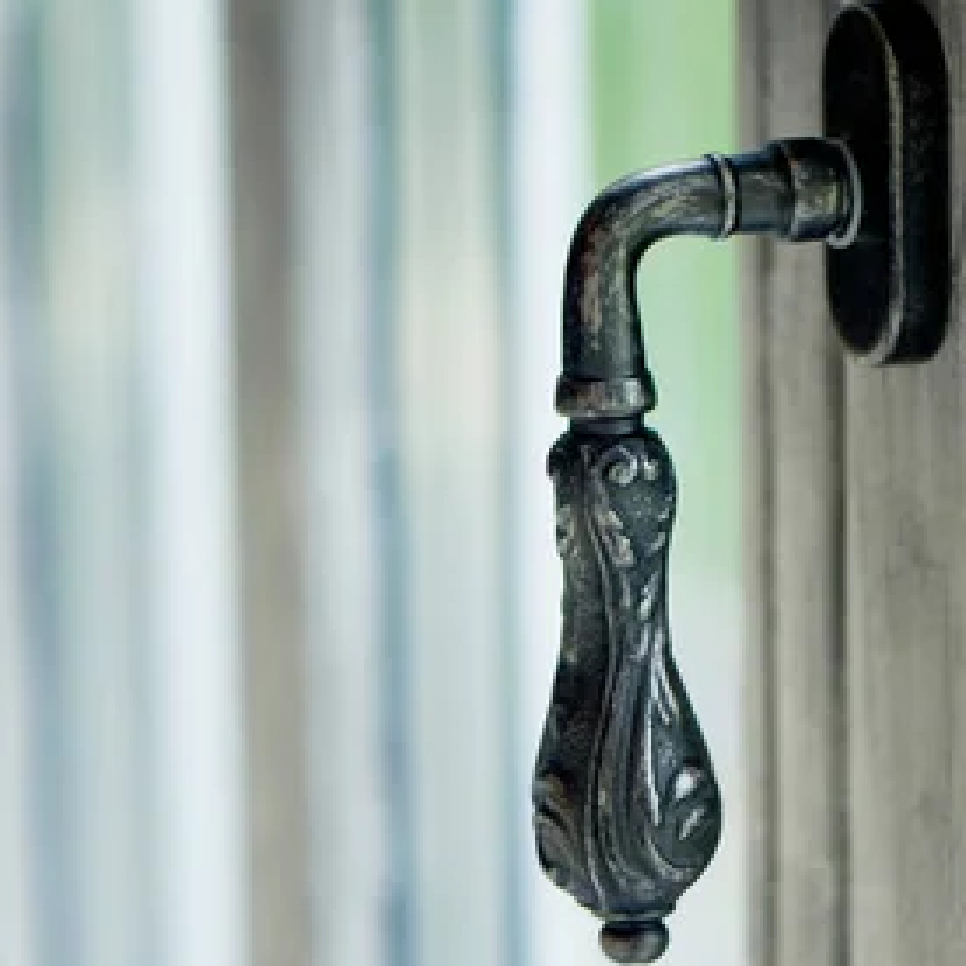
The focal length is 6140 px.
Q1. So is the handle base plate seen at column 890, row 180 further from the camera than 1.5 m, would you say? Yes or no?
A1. no

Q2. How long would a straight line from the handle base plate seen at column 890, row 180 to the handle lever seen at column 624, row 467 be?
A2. 0.07 m

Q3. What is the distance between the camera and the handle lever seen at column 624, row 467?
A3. 1.08 m

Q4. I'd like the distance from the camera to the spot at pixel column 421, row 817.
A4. 1.42 m

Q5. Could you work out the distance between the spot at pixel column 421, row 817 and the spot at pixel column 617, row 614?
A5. 0.35 m

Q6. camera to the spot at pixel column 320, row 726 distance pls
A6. 1.42 m

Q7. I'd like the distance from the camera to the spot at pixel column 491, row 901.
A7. 1.40 m

